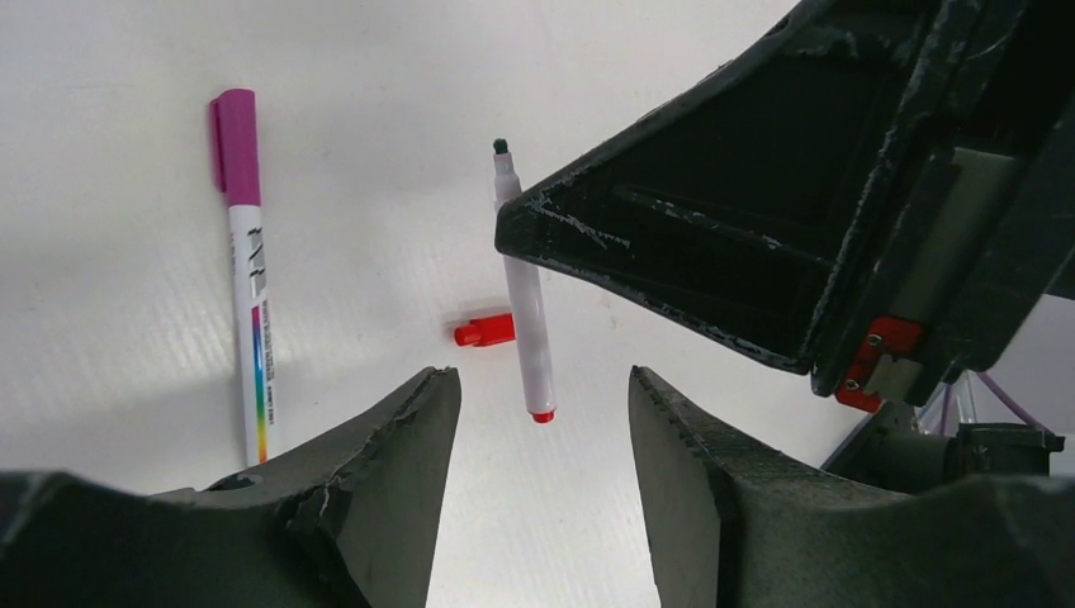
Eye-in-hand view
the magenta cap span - 0.040 m.
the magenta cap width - 0.015 m.
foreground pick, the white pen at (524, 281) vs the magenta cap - The white pen.
